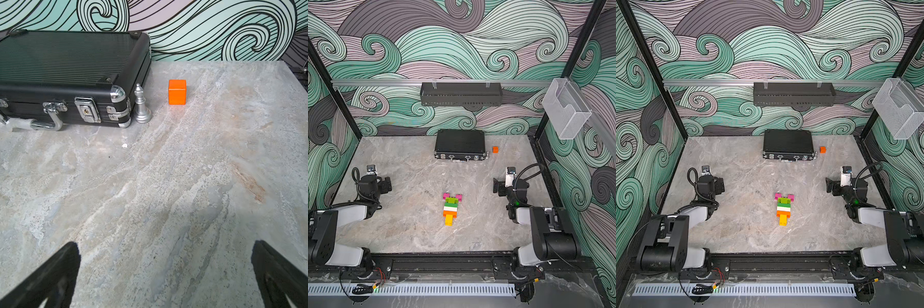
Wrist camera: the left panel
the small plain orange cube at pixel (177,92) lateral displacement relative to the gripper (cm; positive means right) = +2
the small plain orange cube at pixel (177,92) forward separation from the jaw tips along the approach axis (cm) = 24
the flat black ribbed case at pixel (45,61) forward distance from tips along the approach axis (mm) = 250
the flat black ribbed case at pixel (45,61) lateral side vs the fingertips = left
